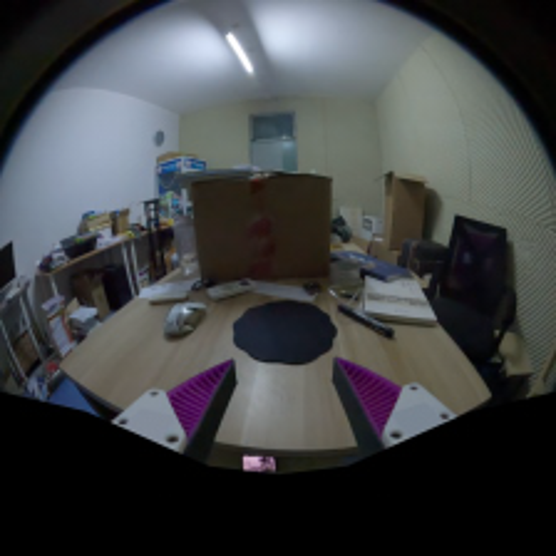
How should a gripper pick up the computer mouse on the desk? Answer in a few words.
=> Gently, by its sides
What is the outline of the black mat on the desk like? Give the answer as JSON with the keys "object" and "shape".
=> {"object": "black mat", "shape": "roughly round with a wavy edge"}
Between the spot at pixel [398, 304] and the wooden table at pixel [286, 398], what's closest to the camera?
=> That would be the wooden table.
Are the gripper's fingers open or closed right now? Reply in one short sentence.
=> The gripper is open.
